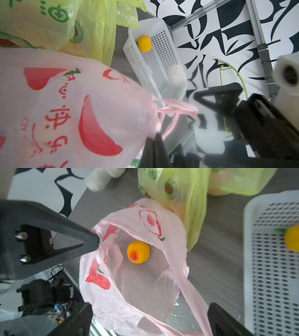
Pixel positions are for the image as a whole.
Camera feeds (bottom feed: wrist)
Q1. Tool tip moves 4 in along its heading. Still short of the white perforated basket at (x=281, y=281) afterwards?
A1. Yes.

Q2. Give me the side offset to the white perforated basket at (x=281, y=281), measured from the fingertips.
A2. Right by 12.0 in.

